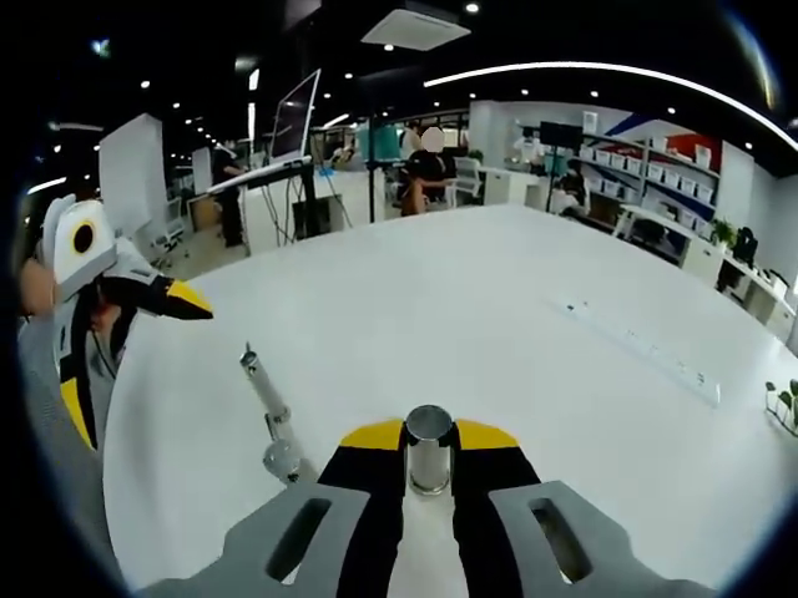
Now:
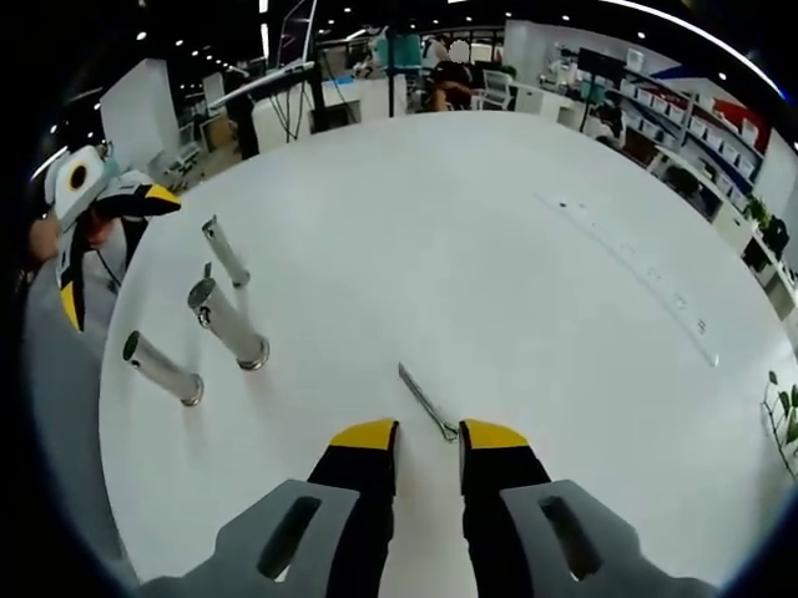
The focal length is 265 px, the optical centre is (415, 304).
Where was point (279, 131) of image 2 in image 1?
[269, 223]
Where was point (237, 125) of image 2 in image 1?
[222, 208]
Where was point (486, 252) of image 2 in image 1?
[518, 370]
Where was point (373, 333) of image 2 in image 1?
hidden
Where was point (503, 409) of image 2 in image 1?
hidden
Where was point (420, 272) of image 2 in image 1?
[467, 400]
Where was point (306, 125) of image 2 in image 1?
[292, 217]
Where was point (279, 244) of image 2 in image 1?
[309, 371]
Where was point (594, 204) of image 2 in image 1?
[591, 297]
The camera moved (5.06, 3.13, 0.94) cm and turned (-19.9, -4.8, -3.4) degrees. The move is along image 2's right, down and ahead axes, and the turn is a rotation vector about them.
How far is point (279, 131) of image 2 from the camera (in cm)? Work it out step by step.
Same point in image 1: (269, 223)
Lens distortion: too large to triangulate
Depth ~ 149.2 cm
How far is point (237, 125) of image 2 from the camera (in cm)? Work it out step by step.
Same point in image 1: (222, 208)
Lens distortion: too large to triangulate
Depth ~ 219.8 cm
